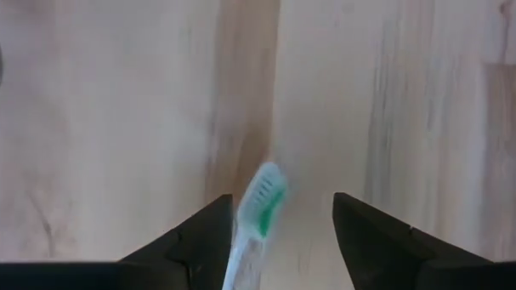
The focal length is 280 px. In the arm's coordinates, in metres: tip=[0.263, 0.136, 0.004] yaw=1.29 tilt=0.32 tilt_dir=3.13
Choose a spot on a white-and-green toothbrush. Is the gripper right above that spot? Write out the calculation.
White-and-green toothbrush: at (261, 200)
Spot straight below the gripper: (286, 196)
Error right in the picture ≈ -0.011 m
Error up in the picture ≈ -0.002 m
Picture right, in the arm's axes = (cos(yaw), sin(yaw)) = (cos(1.29), sin(1.29)) = (0.277, 0.961)
Picture up, in the arm's axes = (-sin(yaw), cos(yaw)) = (-0.961, 0.277)
Move = error right × picture right + error up × picture up = -0.011 × (0.277, 0.961) + (-0.002) × (-0.961, 0.277) = (-0.001, -0.011) m
Target = tip + move = (0.263, 0.136) + (-0.001, -0.011) = (0.262, 0.125) m
Distance to move = √((-0.001)² + (-0.011)²) = 0.011 m
Lined up (within 0.02 m)? 0.011 < 0.02, so yes
